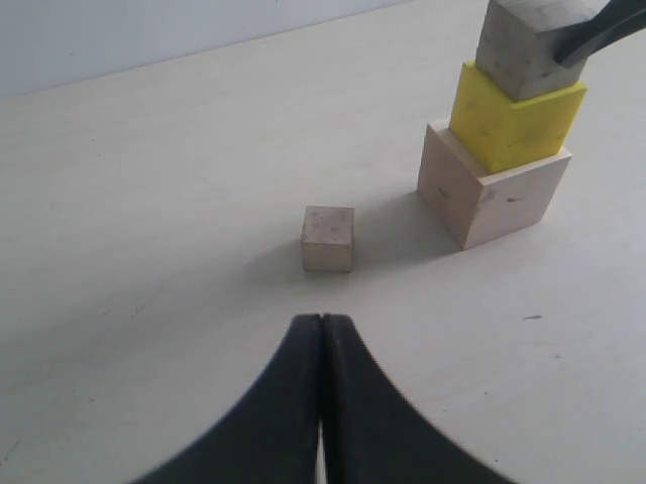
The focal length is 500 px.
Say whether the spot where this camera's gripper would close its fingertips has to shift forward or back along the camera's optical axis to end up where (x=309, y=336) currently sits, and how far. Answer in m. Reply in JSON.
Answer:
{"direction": "back", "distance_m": 0.018}

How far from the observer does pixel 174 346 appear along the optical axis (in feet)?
1.229

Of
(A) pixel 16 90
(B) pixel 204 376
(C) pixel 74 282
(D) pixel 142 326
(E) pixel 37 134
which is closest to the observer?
(B) pixel 204 376

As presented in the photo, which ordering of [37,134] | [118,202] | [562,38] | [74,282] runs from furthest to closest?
[37,134] → [118,202] → [74,282] → [562,38]

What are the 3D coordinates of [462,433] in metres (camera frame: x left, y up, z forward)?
(-0.093, -0.140, 0.328)

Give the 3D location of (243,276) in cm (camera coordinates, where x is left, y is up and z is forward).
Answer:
(6.4, -4.8, 41.2)

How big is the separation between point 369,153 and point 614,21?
0.840 ft

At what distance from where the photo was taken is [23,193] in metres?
0.487

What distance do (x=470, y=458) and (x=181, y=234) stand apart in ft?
1.334

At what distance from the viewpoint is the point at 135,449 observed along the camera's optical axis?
0.329m

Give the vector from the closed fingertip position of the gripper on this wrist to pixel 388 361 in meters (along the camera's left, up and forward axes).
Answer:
(-0.047, -0.071, 0.241)

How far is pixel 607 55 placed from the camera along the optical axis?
0.602 meters

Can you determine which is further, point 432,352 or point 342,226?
point 342,226

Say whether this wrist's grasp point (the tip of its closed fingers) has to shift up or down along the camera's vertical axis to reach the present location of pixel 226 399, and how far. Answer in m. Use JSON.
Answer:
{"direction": "down", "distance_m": 0.094}

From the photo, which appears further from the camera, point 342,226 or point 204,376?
point 342,226

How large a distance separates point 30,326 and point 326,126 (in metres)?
0.330

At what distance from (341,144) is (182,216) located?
6.97 inches

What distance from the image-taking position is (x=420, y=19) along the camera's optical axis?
0.678m

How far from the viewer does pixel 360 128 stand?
0.533 m

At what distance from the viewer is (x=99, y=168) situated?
19.89 inches

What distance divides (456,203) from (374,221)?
0.250 feet

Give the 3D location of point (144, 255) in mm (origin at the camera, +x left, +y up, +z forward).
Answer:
(153, -31, 431)

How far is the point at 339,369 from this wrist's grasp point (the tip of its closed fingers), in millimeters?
30

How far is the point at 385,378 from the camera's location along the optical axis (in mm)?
88

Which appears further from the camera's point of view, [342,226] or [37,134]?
[37,134]

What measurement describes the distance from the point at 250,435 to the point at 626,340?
38.1cm

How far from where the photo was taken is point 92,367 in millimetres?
367
